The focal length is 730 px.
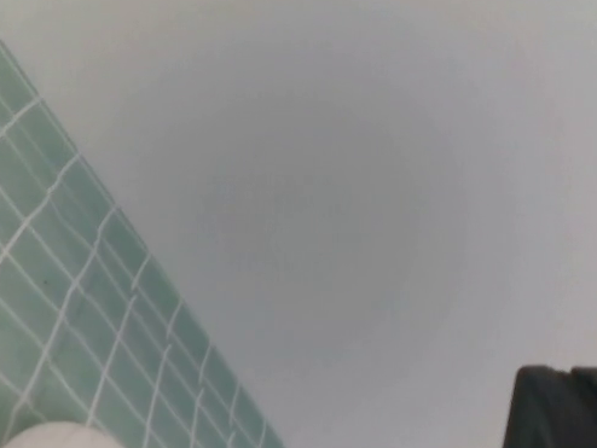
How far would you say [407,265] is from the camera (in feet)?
1.845

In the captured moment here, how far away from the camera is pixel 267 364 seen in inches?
23.78

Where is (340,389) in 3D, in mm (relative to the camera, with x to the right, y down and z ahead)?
(35, 138, 609)

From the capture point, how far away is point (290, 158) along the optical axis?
53.5cm

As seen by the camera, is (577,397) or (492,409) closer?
(577,397)

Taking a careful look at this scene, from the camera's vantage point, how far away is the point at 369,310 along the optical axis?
0.581 meters

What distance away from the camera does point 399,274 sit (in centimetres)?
56.7

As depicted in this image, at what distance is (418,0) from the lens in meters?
0.486

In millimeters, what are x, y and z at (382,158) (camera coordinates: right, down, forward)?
(60, -47, 526)

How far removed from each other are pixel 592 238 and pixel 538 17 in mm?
167

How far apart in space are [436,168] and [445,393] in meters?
0.198

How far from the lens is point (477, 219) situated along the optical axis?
54.3cm

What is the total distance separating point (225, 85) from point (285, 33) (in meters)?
0.056

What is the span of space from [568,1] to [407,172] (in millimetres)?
150

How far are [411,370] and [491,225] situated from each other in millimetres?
141

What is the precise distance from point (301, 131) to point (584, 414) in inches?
17.32

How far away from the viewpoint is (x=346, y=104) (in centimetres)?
51.2

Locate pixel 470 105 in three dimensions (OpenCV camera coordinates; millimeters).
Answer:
(118, -81, 509)

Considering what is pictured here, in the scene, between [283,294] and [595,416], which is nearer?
[595,416]

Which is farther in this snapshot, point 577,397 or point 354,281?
point 354,281

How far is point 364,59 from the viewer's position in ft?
1.642
